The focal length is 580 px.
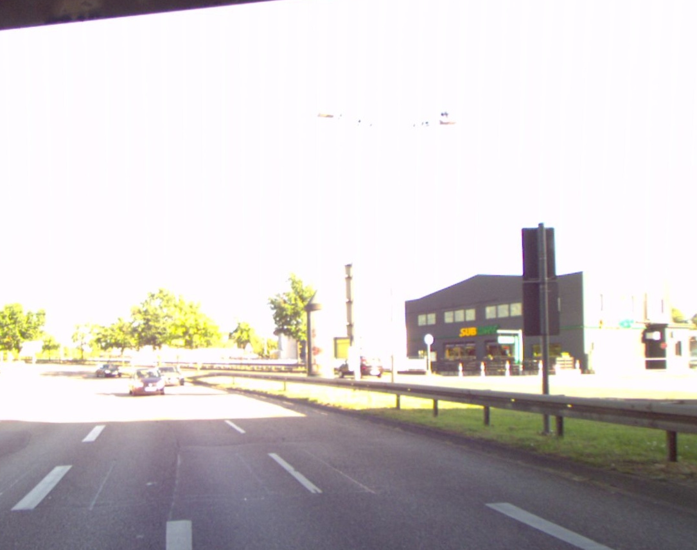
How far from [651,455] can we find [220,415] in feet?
38.7

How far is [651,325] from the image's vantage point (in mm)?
50733

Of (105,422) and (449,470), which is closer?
(449,470)

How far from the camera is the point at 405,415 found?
48.1 ft

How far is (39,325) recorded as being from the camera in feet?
166

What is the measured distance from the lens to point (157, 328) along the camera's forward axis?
2231 inches

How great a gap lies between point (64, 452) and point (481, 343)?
46019 mm

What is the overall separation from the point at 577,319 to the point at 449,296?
39.7ft

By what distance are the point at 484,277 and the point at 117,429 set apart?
142 feet

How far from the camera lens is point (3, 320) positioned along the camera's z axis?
50.0m

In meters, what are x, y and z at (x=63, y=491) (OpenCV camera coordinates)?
(-3.82, 2.87, 6.93)

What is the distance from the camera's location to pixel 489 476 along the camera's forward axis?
822 centimetres

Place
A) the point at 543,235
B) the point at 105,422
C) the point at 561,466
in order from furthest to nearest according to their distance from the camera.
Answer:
the point at 105,422
the point at 543,235
the point at 561,466

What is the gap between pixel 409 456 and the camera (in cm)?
970

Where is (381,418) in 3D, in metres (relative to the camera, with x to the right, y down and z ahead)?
(0.68, 3.44, 14.24)

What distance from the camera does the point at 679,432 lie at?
23.5 feet

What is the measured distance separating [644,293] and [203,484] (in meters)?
49.0

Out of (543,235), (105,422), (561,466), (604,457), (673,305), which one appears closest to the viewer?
(561,466)

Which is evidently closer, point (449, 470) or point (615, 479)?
point (615, 479)

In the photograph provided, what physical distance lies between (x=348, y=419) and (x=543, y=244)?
6.99 meters

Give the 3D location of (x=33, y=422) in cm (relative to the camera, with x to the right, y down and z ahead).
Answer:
(-971, 444, 1602)

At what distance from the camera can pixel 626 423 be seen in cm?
784

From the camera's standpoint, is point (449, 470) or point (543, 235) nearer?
point (449, 470)
